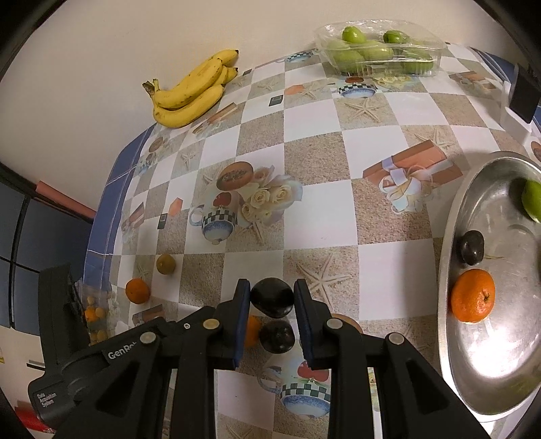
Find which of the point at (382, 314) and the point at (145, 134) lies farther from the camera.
The point at (145, 134)
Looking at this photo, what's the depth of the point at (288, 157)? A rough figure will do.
22 cm
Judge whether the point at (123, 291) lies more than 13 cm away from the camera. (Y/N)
Y
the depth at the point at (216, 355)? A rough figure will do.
7 cm
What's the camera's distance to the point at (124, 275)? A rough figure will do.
30 cm
